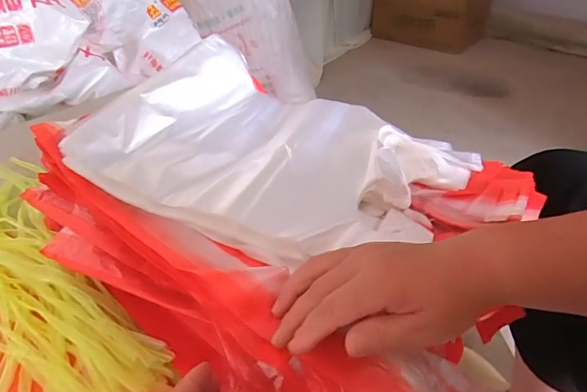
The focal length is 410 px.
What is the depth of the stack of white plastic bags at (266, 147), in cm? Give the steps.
Opposite edges: (117, 98), (431, 239)
True size ≈ 38.8 cm
Apparent size = √((431 − 117)² + (239 − 98)²) = 344 px
Distance = focal length × true size / apparent size = 410 × 38.8 / 344 = 46.2 cm
